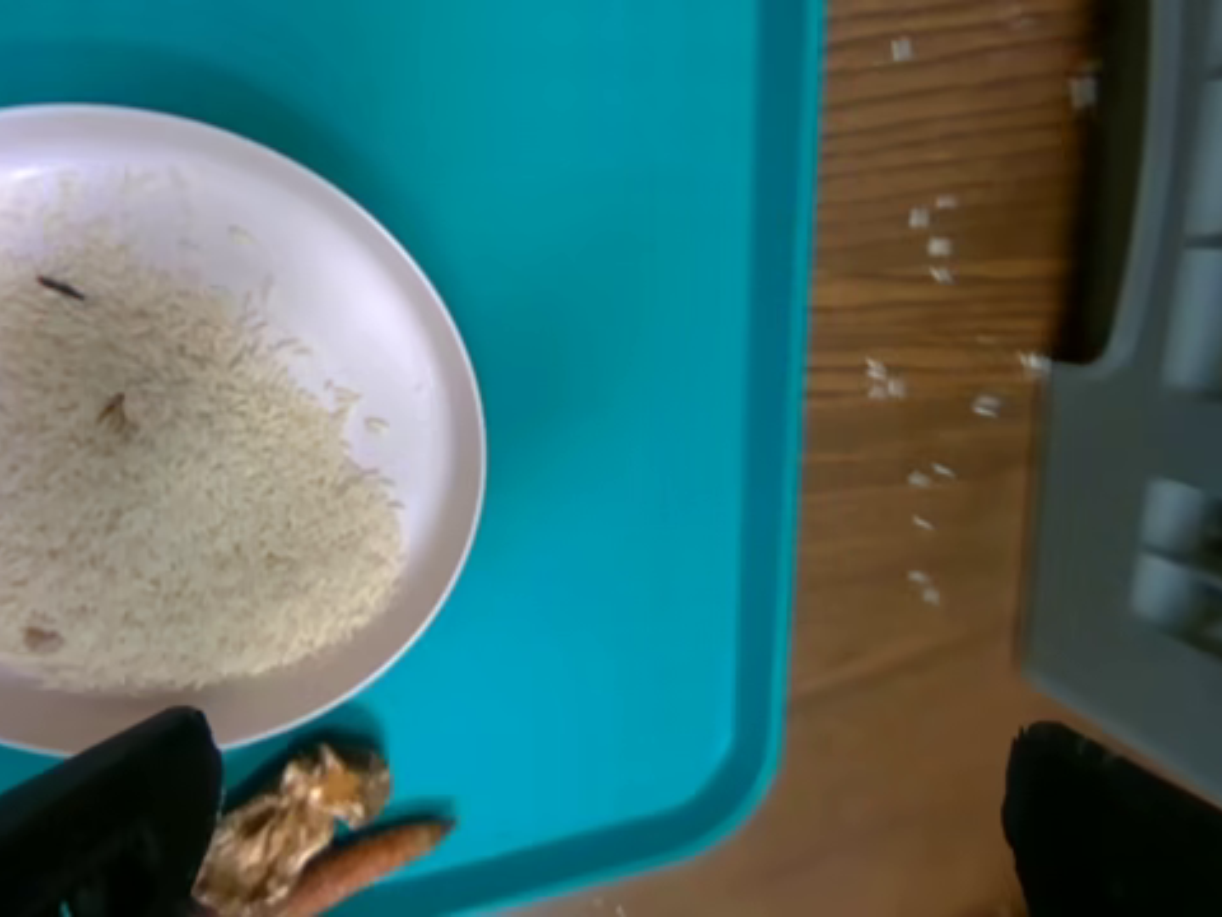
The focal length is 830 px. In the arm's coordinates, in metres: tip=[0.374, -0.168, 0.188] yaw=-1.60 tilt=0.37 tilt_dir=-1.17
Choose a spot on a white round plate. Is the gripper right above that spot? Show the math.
White round plate: at (243, 217)
Spot straight below the gripper: (419, 401)
Offset right in the image ≈ -0.045 m
Offset up in the image ≈ 0.056 m
Image right, in the arm's axes = (cos(yaw), sin(yaw)) = (cos(-1.60), sin(-1.60)) = (-0.029, -1.000)
Image up, in the arm's axes = (-sin(yaw), cos(yaw)) = (1.000, -0.029)
Move = offset right * image right + offset up * image up = -0.045 * (-0.029, -1.000) + 0.056 * (1.000, -0.029) = (0.057, 0.043) m
Target = tip + move = (0.374, -0.168) + (0.057, 0.043) = (0.431, -0.125) m
Distance to move = sqrt(0.057^2 + 0.043^2) = 0.071 m
Lined up (within 0.02 m)? 0.071 >= 0.02, so no
